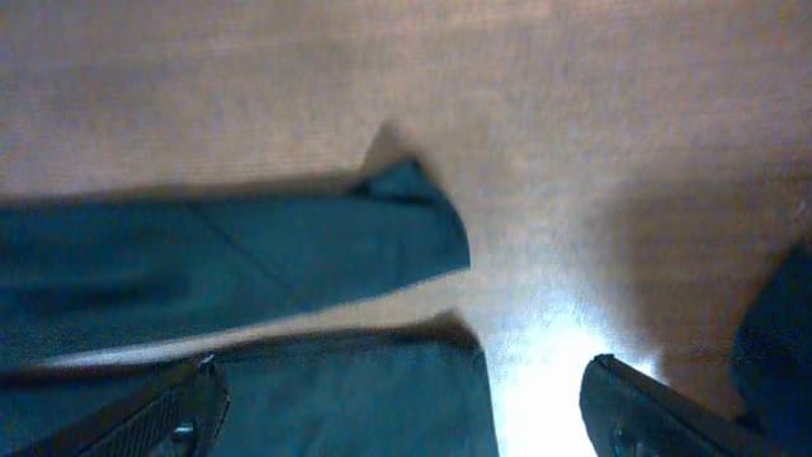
Along the gripper's pointing direction, the cloth near (128, 272) lies ahead of the fingertips by one hundred thirty-eight millimetres.
In this image, the cloth near (128, 272) sits on the gripper's left.
